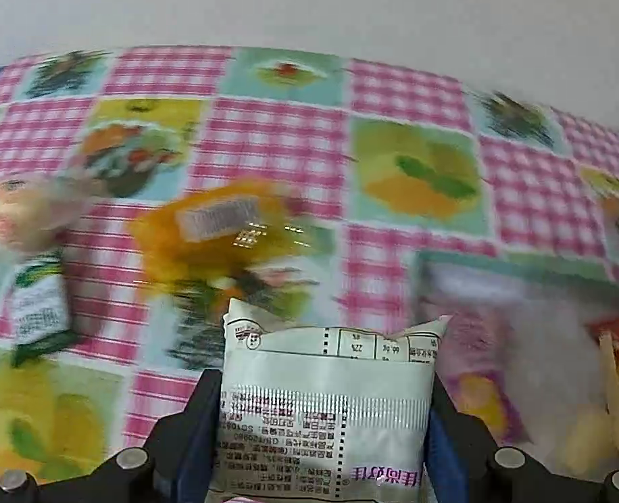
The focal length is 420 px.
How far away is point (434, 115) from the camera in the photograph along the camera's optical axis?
0.369m

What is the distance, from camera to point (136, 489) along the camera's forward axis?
0.208 ft

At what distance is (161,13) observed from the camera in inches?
14.46

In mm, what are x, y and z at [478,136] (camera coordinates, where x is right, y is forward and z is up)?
(158, 360, 110)

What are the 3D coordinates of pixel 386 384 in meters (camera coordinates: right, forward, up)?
(0.018, 0.095, -0.032)

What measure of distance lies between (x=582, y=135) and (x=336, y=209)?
1.081 ft

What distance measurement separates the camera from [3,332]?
0.753 feet

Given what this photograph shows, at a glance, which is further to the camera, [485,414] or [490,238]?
[490,238]

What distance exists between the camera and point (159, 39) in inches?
15.42

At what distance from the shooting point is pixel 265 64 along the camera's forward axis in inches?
15.13

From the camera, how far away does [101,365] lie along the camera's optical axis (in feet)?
0.748

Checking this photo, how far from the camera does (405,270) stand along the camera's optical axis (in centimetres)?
28.3

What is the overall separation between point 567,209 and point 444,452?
333 millimetres

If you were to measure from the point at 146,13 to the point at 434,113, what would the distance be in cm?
31.7

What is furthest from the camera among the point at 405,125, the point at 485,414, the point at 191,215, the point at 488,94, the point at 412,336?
the point at 488,94

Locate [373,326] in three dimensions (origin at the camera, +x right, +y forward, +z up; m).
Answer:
(0.040, 0.258, -0.047)

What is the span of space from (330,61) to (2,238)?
340 millimetres

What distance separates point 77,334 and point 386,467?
223mm

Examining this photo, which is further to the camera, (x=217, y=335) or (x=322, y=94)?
(x=322, y=94)

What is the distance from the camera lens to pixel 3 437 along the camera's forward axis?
0.625 feet

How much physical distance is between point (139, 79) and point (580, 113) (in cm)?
50.7

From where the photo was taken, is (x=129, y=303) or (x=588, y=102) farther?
(x=588, y=102)

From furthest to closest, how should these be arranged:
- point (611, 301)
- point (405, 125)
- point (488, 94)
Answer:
point (488, 94) > point (405, 125) > point (611, 301)
